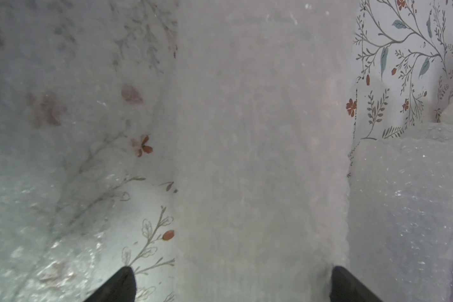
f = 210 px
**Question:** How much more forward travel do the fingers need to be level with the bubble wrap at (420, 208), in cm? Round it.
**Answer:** 7

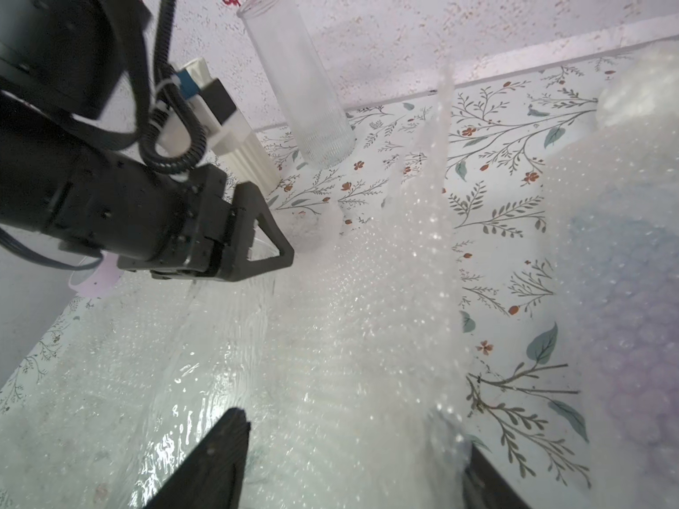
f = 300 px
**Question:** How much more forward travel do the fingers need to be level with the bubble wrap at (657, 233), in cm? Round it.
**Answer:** 8

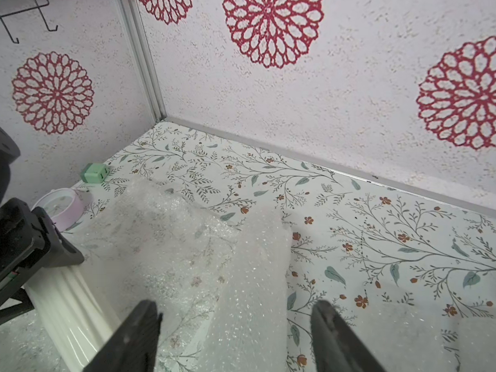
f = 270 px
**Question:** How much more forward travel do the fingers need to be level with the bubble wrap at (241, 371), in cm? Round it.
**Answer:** 9

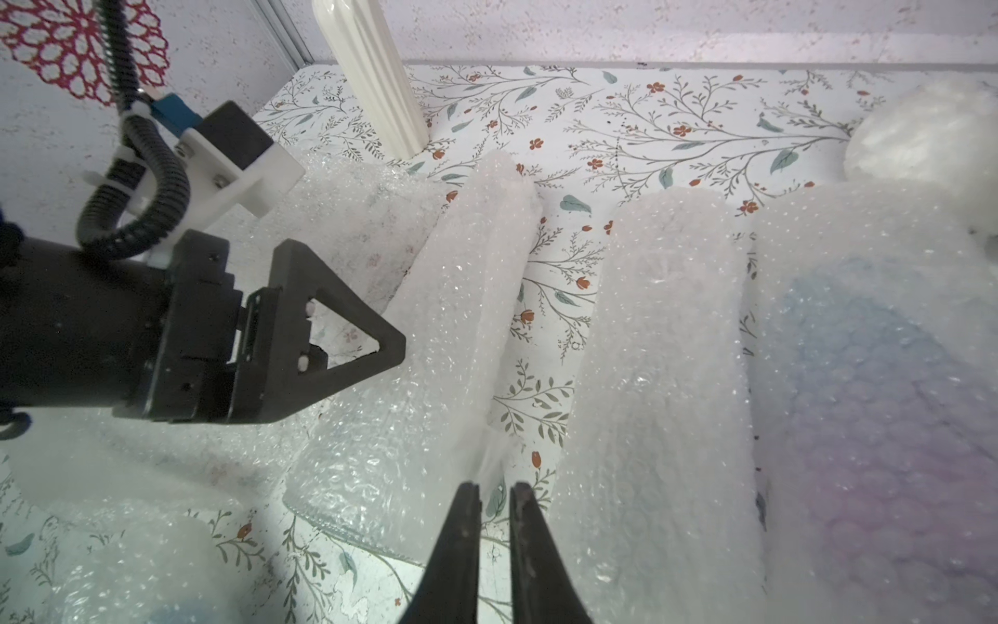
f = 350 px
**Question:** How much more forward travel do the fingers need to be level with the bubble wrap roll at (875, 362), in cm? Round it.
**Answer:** 7

